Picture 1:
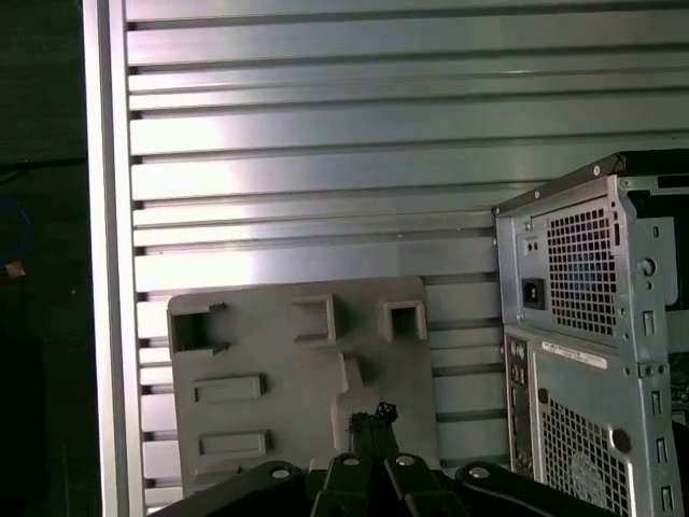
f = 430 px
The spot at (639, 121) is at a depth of 37 centimeters.
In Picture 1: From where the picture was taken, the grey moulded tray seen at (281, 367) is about 35 centimeters away.
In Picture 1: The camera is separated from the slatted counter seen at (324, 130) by 37 centimeters.
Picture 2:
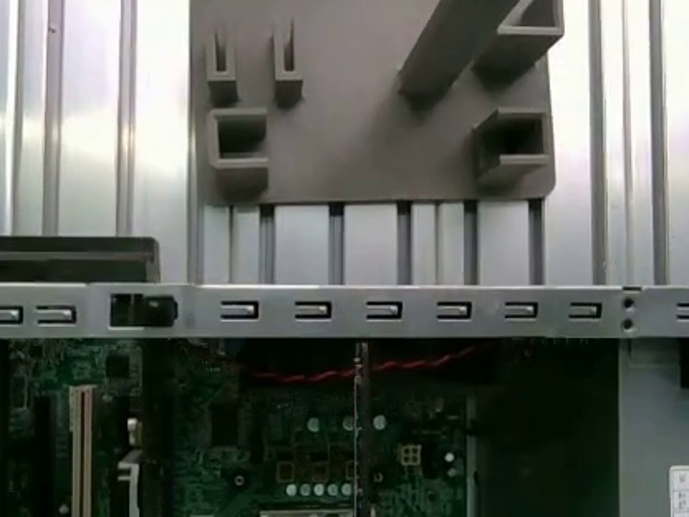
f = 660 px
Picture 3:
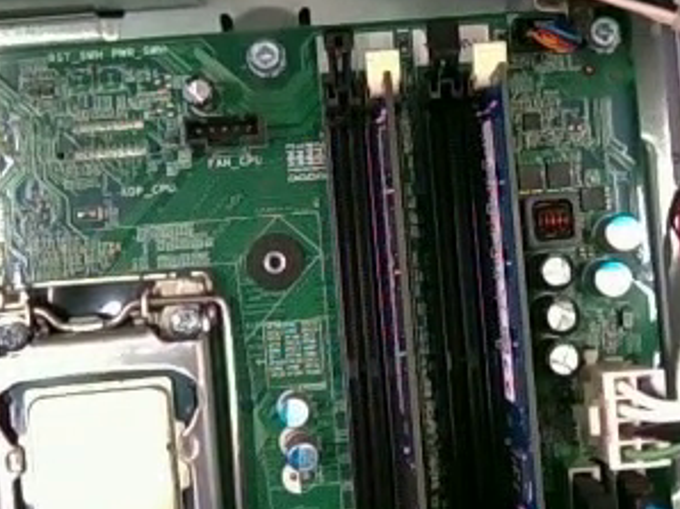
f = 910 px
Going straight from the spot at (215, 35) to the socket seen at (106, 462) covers 9 centimeters.
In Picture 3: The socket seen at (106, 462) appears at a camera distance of 19 centimeters.
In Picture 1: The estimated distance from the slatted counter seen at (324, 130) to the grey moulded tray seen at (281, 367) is 21 centimeters.
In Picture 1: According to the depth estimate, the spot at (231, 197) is 37 centimeters from the camera.
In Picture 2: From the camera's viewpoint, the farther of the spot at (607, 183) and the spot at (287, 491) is the spot at (607, 183).
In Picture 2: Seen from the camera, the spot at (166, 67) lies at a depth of 38 centimeters.
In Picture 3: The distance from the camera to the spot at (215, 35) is 19 centimeters.
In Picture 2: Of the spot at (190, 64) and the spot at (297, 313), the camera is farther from the spot at (190, 64).
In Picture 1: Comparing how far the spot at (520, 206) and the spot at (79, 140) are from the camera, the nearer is the spot at (520, 206).
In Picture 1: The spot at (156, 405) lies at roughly 36 centimeters from the camera.
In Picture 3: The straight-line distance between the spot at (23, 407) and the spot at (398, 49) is 11 centimeters.
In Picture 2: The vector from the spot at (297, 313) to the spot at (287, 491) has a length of 17 centimeters.
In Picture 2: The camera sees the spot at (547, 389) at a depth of 28 centimeters.
